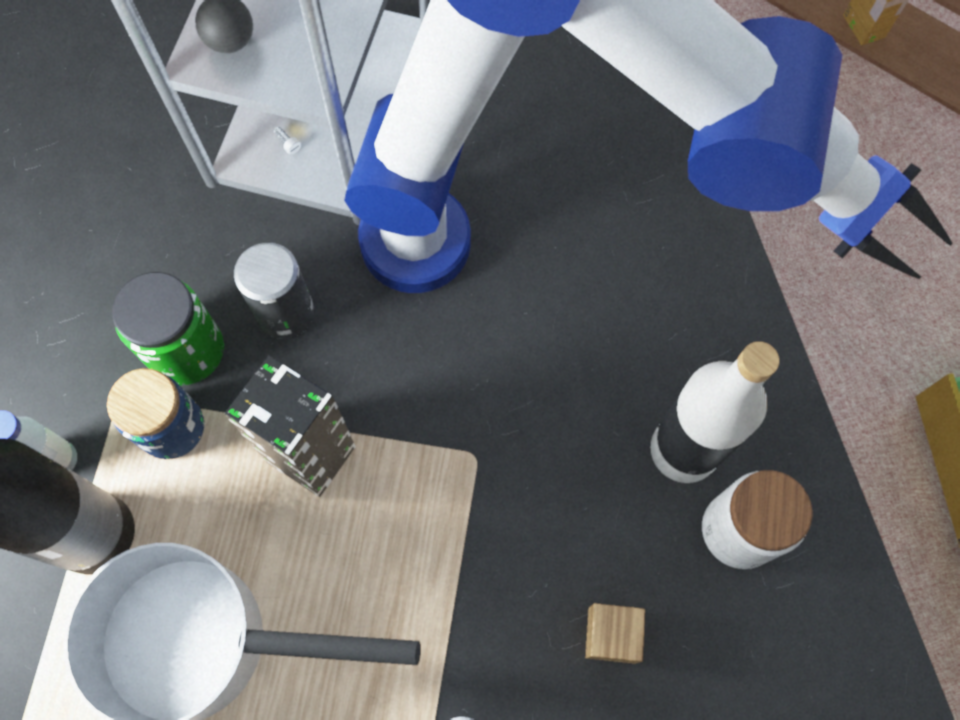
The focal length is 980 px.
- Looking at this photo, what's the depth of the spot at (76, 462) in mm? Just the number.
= 1072
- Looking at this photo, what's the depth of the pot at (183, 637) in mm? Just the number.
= 1006
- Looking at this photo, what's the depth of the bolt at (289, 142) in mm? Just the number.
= 1168
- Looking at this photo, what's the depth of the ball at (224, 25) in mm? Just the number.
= 954
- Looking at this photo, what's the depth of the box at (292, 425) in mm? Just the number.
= 887
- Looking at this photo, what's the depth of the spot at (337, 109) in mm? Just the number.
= 944
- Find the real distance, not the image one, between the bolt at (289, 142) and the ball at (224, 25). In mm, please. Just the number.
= 225
